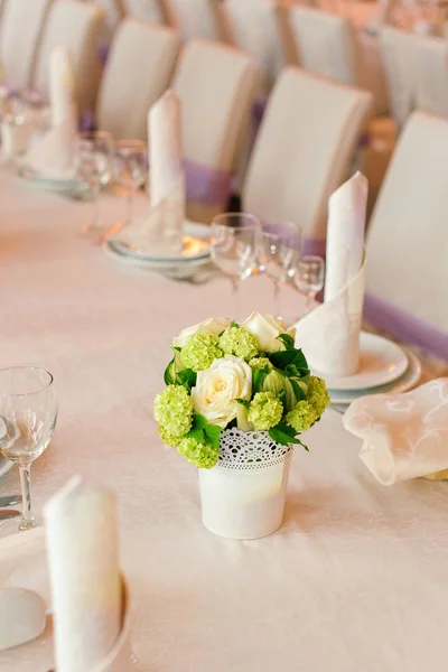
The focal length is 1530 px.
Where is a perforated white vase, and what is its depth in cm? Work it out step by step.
Location: (245, 486)
Endpoints: (231, 538), (260, 431)
Size in the image = √((260 - 231)² + (538 - 431)²) = 111 px
Real size ≈ 12.2 cm
Depth = focal length × real size / size in the image = 1530 × 12.2 / 111 = 168.2 cm
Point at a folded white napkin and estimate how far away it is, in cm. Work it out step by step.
Location: (339, 287)
Endpoints: (328, 372), (357, 173)
Size in the image = √((357 - 328)² + (372 - 173)²) = 201 px
Real size ≈ 26.5 cm
Depth = focal length × real size / size in the image = 1530 × 26.5 / 201 = 201.7 cm
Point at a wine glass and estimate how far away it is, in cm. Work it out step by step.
Location: (235, 246)
Endpoints: (235, 213), (235, 317)
Size in the image = 317 - 213 = 104 px
Real size ≈ 15.0 cm
Depth = focal length × real size / size in the image = 1530 × 15.0 / 104 = 220.7 cm
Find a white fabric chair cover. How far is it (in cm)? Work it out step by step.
Location: (214, 109)
Endpoints: (207, 221), (218, 44)
Size in the image = √((218 - 207)² + (221 - 44)²) = 177 px
Real size ≈ 40.6 cm
Depth = focal length × real size / size in the image = 1530 × 40.6 / 177 = 350.9 cm
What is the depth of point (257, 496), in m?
1.692
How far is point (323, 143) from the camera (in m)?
3.027
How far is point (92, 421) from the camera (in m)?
1.967
